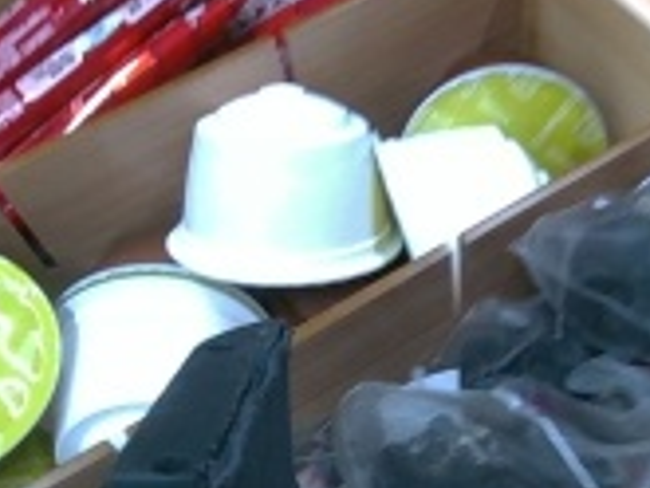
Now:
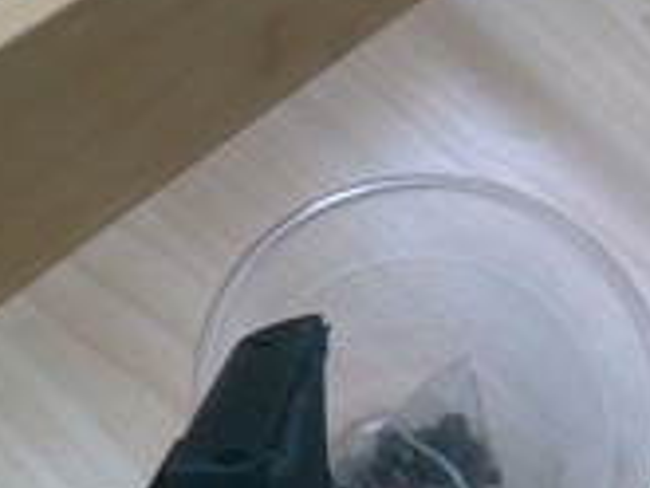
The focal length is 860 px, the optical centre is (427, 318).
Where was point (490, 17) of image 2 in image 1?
out of view
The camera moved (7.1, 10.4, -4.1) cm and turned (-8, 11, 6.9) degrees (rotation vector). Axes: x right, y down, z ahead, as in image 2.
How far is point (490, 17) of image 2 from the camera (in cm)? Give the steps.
In image 1: out of view, so can't triangulate
Estimated depth ≈ 26.9 cm
